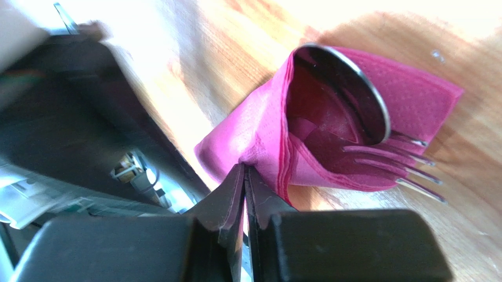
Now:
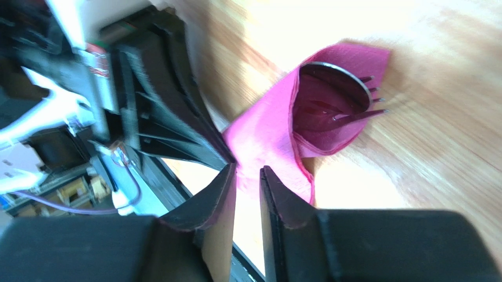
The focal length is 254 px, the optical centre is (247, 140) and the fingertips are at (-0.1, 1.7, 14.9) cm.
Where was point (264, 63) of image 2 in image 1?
[265, 10]
